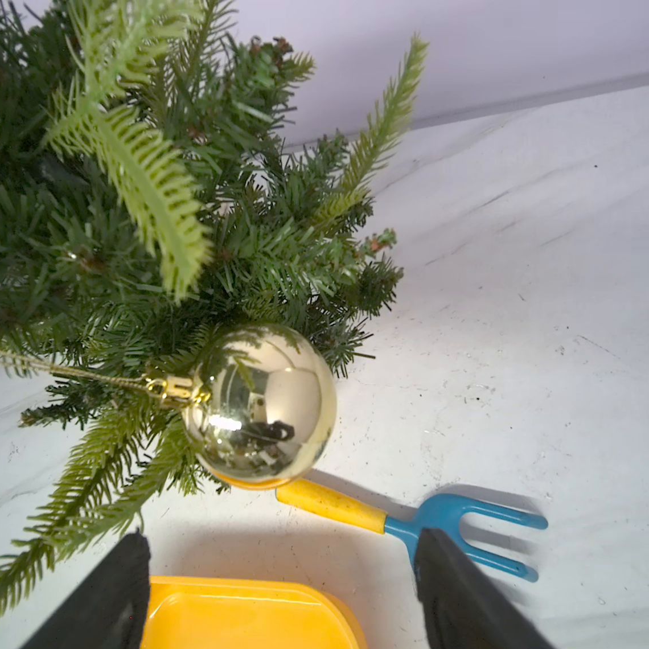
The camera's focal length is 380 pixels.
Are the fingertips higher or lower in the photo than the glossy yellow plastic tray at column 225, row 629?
higher
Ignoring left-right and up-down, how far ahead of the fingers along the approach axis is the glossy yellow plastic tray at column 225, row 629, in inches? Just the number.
5.5
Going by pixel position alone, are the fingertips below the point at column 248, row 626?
no
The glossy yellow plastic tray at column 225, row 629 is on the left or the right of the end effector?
left
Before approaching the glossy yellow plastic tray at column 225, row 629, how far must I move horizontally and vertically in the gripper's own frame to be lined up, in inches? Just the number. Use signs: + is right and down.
(-2.0, 11.7)
